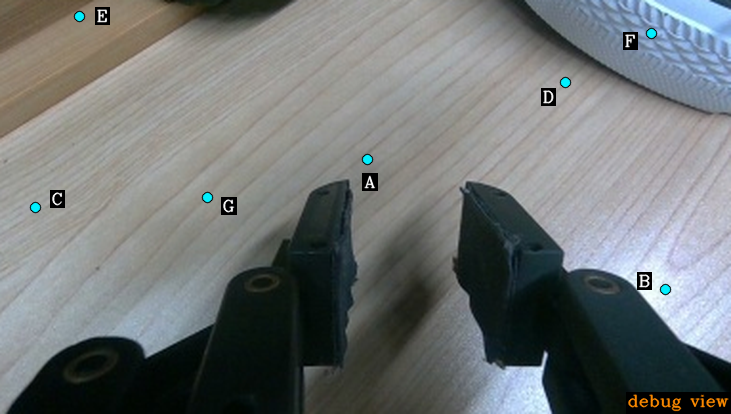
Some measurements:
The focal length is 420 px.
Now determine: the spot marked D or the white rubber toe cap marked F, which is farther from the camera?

It would be the spot marked D.

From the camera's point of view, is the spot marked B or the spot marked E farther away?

The spot marked E, by depth.

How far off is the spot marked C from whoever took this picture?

About 13.3 cm.

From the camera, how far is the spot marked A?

It's roughly 13.6 cm from the lens.

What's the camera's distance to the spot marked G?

Estimated at 13.3 cm.

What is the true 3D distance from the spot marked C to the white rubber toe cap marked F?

19.9 cm or so.

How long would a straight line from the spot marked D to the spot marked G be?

About 12.9 cm.

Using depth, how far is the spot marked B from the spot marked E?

About 21.3 cm apart.

